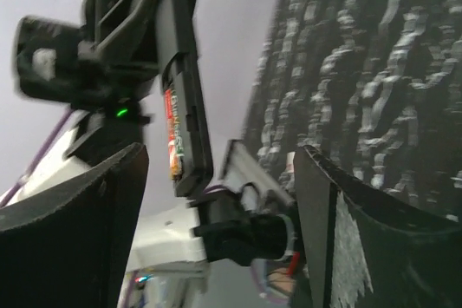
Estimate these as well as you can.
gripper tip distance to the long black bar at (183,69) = 4.0 cm
